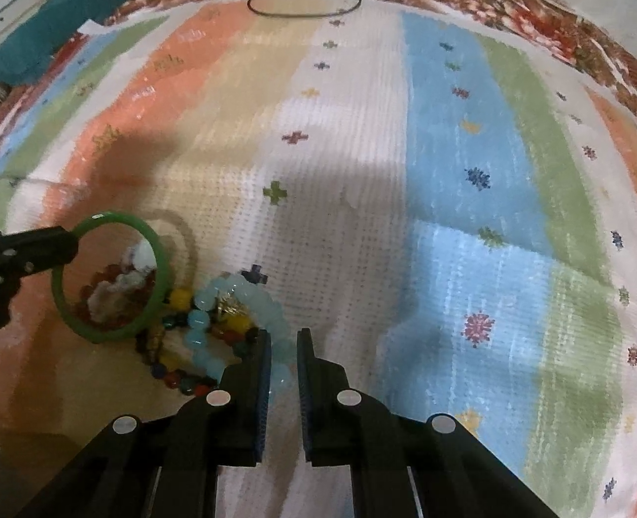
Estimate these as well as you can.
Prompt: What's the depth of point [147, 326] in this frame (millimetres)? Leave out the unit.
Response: 160

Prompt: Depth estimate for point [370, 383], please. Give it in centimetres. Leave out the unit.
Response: 14.8

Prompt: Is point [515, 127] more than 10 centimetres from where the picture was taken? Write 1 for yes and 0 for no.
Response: 1

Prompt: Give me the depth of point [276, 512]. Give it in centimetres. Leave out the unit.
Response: 11.9

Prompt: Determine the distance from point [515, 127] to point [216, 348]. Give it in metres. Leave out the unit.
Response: 0.324

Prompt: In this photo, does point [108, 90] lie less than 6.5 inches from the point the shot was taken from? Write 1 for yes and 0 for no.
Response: 0

